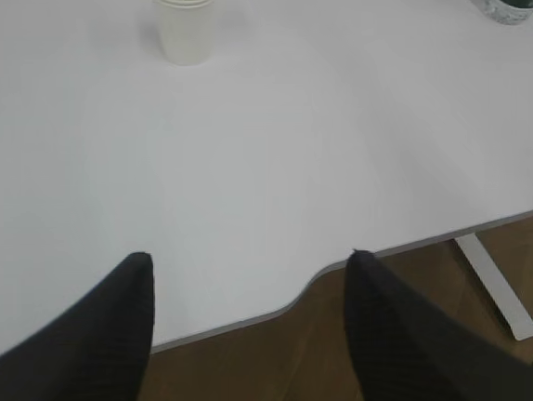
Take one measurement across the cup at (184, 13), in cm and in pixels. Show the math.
Real size ~ 5.8 cm
Opposite edges: (155, 13), (212, 13)
Size in the image = 212 - 155 = 57 px
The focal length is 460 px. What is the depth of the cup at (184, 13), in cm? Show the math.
Distance = focal length * real size / size in the image = 460 * 5.8 / 57 = 46.8 cm
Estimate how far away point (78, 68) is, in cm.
50.0
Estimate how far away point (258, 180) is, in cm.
42.3
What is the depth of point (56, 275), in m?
0.360
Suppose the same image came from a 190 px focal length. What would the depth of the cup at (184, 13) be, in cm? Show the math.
Distance = focal length * real size / size in the image = 190 * 5.8 / 57 = 19.3 cm
